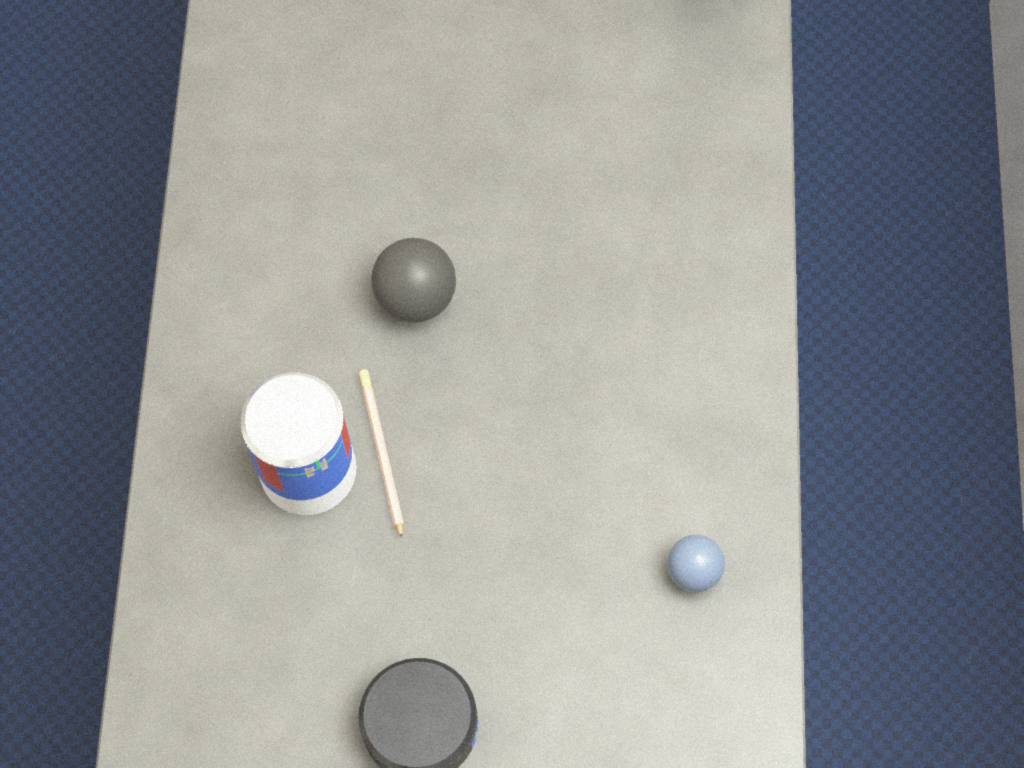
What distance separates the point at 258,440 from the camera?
1.465m

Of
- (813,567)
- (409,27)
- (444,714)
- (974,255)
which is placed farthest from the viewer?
(974,255)

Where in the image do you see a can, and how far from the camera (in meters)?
(418, 716), 1.457 meters

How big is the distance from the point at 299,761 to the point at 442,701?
4.59 inches

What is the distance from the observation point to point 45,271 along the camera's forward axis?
232.8cm

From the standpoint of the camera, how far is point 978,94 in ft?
7.833

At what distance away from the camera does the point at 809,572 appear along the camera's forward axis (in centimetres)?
215.8

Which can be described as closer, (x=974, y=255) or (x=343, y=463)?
(x=343, y=463)

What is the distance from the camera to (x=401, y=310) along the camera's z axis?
1.578 m

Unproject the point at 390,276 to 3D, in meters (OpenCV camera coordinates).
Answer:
(-0.094, -0.083, 1.570)

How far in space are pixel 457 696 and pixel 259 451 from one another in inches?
8.90

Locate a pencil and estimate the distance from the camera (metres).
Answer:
(381, 451), 1.570 metres

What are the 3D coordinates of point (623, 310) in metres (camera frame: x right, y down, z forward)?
(0.089, -0.058, 1.620)

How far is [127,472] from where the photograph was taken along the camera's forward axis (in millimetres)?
2226

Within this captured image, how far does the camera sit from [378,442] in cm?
157.3

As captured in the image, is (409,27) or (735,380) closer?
(735,380)

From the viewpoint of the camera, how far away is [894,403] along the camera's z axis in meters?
2.233

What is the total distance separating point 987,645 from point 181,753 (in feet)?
3.188

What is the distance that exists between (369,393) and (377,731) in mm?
277
